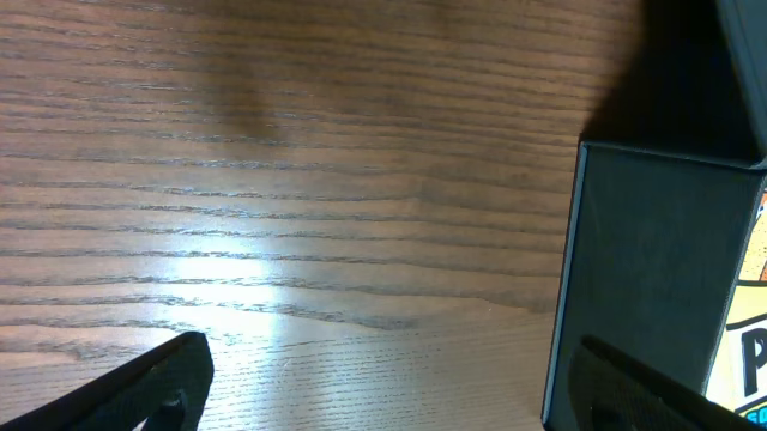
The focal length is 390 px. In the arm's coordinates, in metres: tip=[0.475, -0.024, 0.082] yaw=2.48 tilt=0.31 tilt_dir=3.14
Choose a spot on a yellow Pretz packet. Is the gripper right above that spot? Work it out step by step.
Yellow Pretz packet: at (736, 389)
Going straight down, the gripper lands at: (336, 238)
Error right in the image ≈ 0.141 m
Error up in the image ≈ -0.044 m
Image right, in the arm's axes = (cos(yaw), sin(yaw)) = (cos(2.48), sin(2.48)) = (-0.789, 0.614)
Image up, in the arm's axes = (-sin(yaw), cos(yaw)) = (-0.614, -0.789)
Move = error right × image right + error up × image up = 0.141 × (-0.789, 0.614) + (-0.044) × (-0.614, -0.789) = (-0.084, 0.121) m
New position = tip + move = (0.475, -0.024) + (-0.084, 0.121) = (0.391, 0.097) m
Distance to move = √((-0.084)² + 0.121²) = 0.147 m
Lined up (within 0.02 m)? 0.147 ≥ 0.02, so no
